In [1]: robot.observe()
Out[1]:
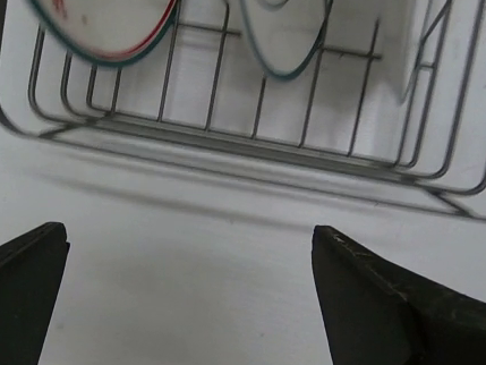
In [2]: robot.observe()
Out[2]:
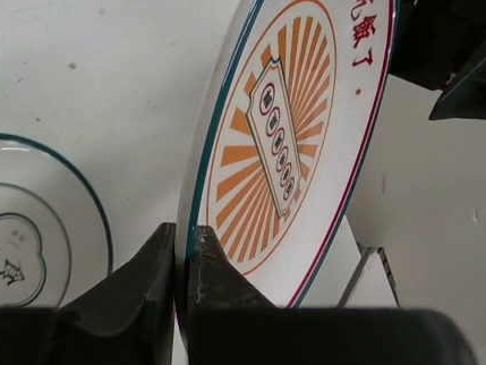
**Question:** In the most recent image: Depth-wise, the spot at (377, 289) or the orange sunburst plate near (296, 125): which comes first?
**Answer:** orange sunburst plate near (296, 125)

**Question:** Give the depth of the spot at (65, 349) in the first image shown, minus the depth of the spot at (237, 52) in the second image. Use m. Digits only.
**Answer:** 0.194

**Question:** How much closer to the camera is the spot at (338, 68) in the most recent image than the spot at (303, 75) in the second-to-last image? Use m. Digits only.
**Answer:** 0.078

